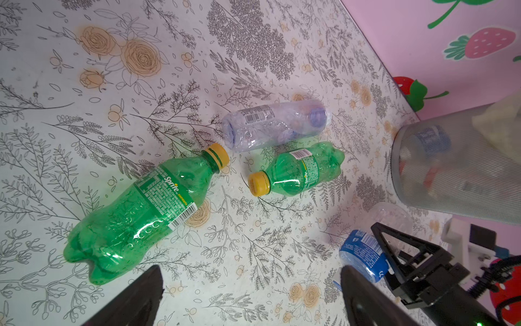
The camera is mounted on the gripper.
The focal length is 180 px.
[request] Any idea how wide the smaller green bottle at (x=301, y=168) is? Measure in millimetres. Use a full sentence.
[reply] The width across the smaller green bottle at (x=301, y=168) works out to 55 mm.
